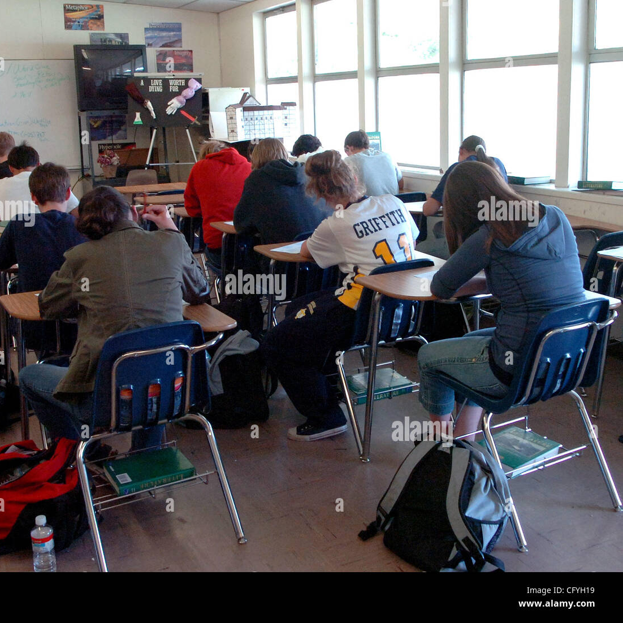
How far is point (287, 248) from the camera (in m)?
3.467
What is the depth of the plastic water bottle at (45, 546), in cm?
225.0
